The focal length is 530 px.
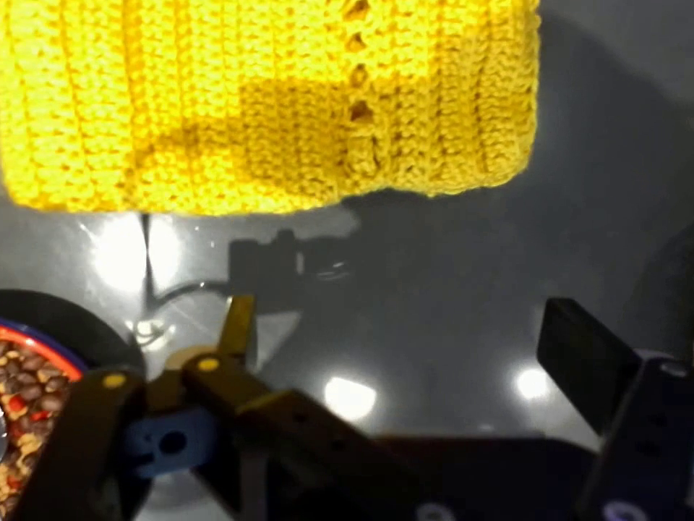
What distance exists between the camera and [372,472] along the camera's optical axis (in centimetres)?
7.7

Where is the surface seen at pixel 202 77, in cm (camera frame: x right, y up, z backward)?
(-7.0, 8.9, -25.3)

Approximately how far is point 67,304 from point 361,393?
0.168 m

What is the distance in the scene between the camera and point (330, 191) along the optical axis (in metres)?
0.265

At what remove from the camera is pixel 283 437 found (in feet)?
0.280

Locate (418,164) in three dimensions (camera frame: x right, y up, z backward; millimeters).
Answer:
(36, 49, -272)

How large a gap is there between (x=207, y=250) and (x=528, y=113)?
18.4 centimetres

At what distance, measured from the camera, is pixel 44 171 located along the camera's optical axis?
0.234 meters

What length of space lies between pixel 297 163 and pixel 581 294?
0.627 ft

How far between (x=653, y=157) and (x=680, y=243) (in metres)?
0.056

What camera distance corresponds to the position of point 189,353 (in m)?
0.284

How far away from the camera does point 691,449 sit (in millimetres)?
90

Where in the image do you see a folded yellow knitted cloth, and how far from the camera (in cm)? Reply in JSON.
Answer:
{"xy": [260, 108], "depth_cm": 26.0}

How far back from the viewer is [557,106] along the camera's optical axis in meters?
0.317

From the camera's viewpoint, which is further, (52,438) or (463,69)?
(463,69)

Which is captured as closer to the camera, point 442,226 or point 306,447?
point 306,447

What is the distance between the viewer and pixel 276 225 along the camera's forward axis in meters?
0.288

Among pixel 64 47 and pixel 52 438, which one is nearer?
pixel 52 438
